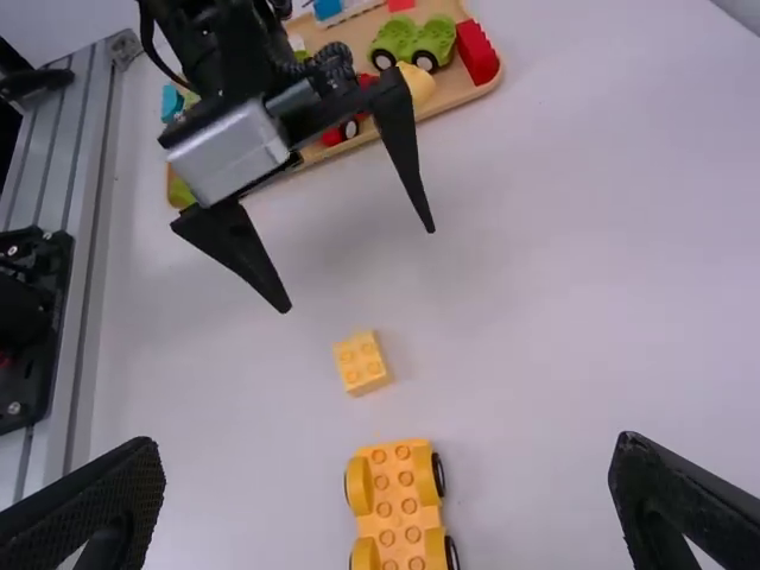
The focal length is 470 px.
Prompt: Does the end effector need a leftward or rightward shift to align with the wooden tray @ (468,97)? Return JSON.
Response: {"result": "right"}

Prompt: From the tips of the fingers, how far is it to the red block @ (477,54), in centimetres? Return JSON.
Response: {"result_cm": 44.6}

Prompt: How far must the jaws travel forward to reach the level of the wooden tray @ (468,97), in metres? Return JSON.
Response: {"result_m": 0.423}

